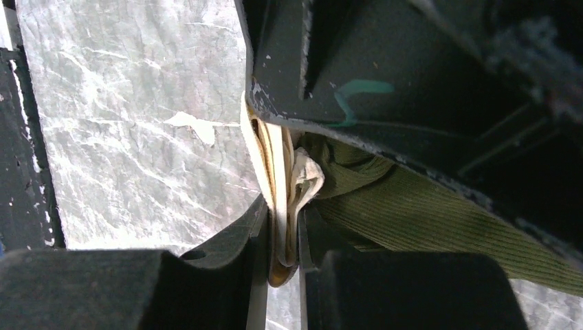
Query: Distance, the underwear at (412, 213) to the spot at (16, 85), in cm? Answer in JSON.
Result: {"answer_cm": 25.8}
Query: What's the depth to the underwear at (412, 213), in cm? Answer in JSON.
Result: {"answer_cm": 12.4}
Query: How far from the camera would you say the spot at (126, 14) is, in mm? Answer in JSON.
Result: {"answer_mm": 164}
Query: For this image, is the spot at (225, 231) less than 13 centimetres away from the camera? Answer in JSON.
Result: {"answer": true}
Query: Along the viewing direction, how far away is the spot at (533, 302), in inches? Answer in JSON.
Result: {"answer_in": 5.6}
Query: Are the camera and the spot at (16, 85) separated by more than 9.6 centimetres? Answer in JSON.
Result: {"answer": true}
